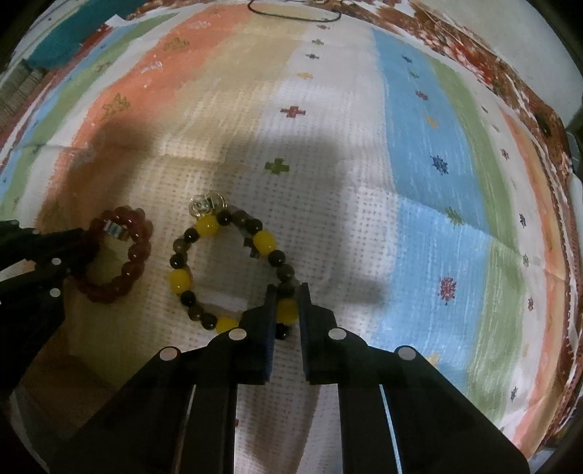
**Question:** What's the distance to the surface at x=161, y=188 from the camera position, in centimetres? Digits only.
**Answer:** 13

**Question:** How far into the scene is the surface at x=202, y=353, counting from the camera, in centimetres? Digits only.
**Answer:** 7

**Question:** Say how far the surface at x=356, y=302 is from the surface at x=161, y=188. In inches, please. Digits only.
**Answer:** 6

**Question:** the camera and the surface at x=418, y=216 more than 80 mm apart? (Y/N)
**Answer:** Y

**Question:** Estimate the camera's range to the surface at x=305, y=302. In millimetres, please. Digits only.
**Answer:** 101

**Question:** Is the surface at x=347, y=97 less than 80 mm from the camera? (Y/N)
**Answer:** N

